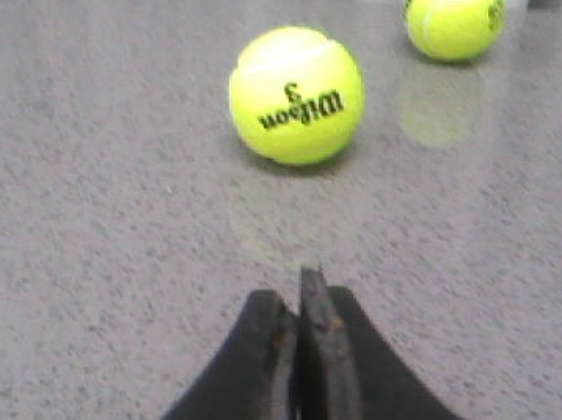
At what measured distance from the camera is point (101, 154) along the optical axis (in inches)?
15.47

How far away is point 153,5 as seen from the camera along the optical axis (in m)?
0.59

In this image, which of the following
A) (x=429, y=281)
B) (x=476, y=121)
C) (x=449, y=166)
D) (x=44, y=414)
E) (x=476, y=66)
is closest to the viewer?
(x=44, y=414)

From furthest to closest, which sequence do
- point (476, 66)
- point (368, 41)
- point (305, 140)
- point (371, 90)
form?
point (368, 41)
point (476, 66)
point (371, 90)
point (305, 140)

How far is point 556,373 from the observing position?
0.28 m

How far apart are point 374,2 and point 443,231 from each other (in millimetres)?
327

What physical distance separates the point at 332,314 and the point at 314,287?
1.1cm

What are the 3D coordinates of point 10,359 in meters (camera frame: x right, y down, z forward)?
(-0.093, 0.051, 0.272)

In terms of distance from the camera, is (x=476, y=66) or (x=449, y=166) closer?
(x=449, y=166)

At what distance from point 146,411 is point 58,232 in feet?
0.36

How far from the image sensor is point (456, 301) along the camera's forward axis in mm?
306

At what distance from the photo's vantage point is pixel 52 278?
0.31m

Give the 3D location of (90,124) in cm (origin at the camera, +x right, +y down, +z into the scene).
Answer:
(-10.4, -4.7, 42.0)

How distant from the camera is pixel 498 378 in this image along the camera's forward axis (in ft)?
0.90

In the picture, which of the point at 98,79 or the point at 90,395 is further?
the point at 98,79

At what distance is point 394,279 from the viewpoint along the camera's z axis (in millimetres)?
317

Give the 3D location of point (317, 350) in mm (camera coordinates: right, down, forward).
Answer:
(5, 18, 100)

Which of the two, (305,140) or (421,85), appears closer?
(305,140)

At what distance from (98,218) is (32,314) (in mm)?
64

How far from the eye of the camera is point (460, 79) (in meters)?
0.49

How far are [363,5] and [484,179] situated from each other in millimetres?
273

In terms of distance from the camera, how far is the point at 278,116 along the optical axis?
1.175 feet

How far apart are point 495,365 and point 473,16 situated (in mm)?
275
